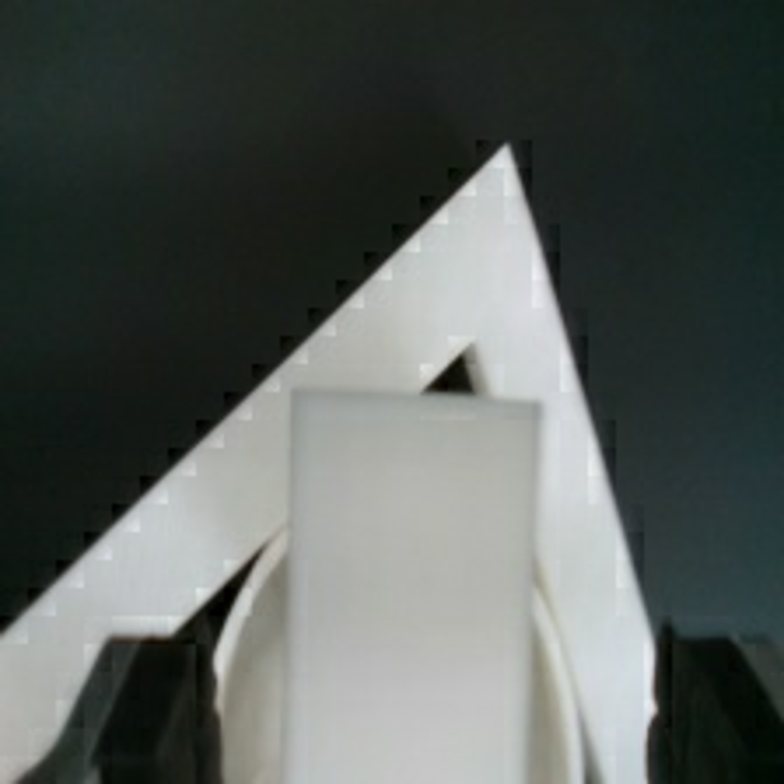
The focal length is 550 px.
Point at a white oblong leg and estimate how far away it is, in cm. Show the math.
Pixel: (414, 561)
Edges: (287, 587), (532, 591)
Size in the image = √((532 - 287)² + (591 - 587)²) = 245 px
True size ≈ 4.5 cm
Depth = focal length × true size / size in the image = 550 × 4.5 / 245 = 10.1 cm
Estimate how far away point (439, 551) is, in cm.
10.1
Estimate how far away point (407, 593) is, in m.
0.101
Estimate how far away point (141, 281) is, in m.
0.163
